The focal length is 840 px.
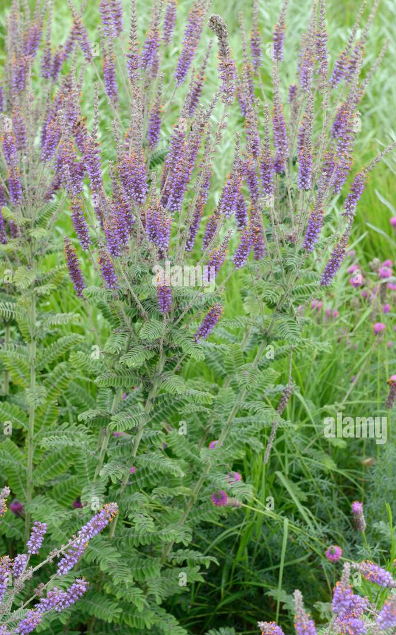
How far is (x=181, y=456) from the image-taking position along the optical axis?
298 cm

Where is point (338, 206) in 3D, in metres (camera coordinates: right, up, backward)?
(0.90, 0.71, -5.38)

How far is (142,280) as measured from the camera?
257 cm

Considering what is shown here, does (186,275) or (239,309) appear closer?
(186,275)

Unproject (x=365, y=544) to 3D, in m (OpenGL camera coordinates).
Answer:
(0.60, -0.81, -3.03)

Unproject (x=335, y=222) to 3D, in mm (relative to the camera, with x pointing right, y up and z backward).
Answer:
(864, 596, -5320)

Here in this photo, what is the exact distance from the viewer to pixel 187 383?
288 centimetres

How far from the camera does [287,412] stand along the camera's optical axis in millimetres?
3696

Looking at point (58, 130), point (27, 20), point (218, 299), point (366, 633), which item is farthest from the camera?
point (27, 20)

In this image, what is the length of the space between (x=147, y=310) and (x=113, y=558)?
0.79 metres

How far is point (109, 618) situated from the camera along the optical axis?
2683 millimetres

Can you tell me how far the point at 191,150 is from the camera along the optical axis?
8.10 ft

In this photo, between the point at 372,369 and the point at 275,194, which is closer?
the point at 275,194

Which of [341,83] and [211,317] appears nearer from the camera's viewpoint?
[211,317]

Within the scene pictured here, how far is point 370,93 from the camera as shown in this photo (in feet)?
19.9

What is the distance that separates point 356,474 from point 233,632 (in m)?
1.00

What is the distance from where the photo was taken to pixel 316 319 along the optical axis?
169 inches

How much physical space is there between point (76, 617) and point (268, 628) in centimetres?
101

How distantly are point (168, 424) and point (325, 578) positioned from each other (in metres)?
0.93

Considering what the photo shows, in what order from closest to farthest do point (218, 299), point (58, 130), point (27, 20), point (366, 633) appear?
point (366, 633), point (218, 299), point (58, 130), point (27, 20)

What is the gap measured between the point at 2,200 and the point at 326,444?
1768 mm

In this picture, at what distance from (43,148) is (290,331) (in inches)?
46.5

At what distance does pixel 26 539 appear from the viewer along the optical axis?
3010mm
